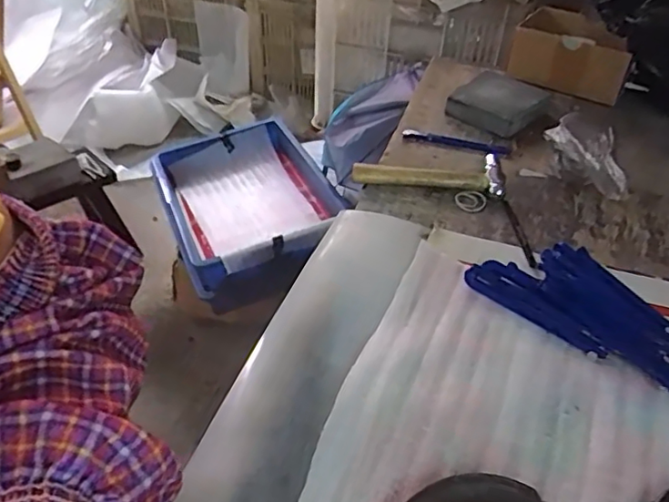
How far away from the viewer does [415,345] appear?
41.3cm

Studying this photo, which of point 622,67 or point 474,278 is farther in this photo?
point 622,67

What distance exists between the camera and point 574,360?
1.356 ft

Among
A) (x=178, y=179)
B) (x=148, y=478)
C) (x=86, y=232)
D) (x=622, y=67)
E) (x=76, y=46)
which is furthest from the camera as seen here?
(x=76, y=46)

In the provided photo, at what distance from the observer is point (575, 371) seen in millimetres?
404

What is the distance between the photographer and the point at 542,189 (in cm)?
59.0

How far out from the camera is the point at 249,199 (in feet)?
3.98

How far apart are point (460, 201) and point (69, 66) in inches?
63.33

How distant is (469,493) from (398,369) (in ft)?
0.31

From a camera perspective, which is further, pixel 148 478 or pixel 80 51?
pixel 80 51

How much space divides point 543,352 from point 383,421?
0.454 feet

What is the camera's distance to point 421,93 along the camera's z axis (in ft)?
2.51

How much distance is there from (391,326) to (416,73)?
835mm

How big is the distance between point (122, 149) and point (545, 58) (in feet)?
4.31

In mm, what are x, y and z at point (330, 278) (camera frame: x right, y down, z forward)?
(-3, 23, 481)

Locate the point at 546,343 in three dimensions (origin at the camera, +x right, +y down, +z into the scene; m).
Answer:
(0.161, 0.070, 0.428)

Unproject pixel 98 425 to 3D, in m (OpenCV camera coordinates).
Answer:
(-0.098, 0.073, 0.247)

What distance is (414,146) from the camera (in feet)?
2.10

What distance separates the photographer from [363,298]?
0.45 m

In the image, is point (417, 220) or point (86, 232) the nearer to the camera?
point (86, 232)

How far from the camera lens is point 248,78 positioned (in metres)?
1.94

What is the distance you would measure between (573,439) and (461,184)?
28.1 cm

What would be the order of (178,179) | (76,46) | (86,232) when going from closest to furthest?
(86,232) < (178,179) < (76,46)
